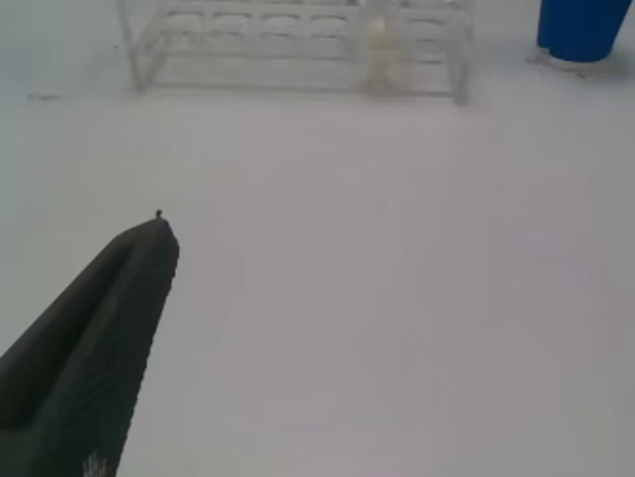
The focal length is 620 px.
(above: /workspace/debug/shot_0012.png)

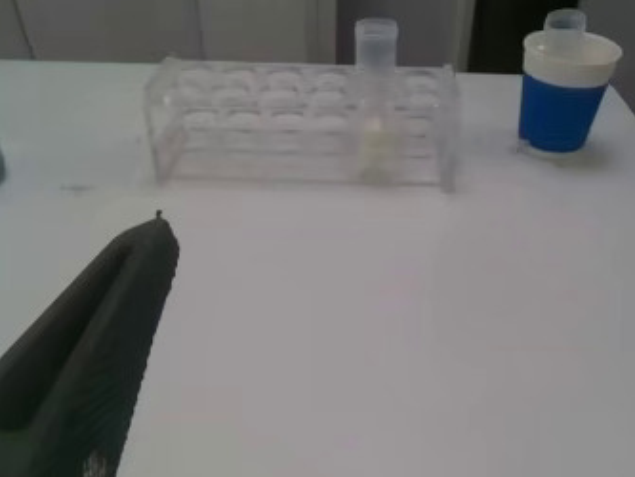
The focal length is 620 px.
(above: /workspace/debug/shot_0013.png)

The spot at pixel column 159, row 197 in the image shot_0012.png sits 14 inches from the camera.
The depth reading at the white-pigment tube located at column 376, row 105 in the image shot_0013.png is 19 inches.
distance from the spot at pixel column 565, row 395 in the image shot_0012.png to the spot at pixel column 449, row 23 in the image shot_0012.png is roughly 11 inches
